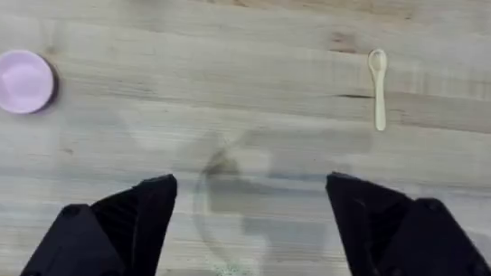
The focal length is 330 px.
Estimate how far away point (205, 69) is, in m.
0.44
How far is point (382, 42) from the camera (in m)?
0.45
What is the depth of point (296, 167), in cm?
45.2
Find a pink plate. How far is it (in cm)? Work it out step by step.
Location: (19, 78)
Opposite edges: (20, 50), (20, 113)
Size in the image = 113 - 50 = 63 px
Real size ~ 7.9 cm
Depth = focal length * real size / size in the image = 330 * 7.9 / 63 = 41.4 cm
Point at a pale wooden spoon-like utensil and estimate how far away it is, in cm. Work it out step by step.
Location: (376, 58)
Opposite edges: (377, 49), (377, 129)
Size in the image = 129 - 49 = 80 px
Real size ~ 11.0 cm
Depth = focal length * real size / size in the image = 330 * 11.0 / 80 = 45.4 cm
